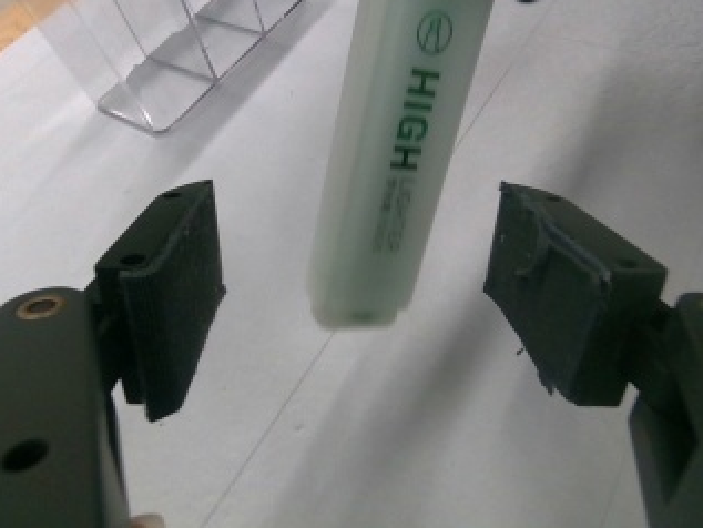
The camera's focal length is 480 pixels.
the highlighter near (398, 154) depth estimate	102 mm
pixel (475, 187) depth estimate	192 mm
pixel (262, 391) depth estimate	160 mm
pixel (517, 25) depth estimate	238 mm
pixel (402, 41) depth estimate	92 mm
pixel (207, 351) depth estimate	171 mm
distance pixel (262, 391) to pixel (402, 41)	116 mm
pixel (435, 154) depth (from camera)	104 mm
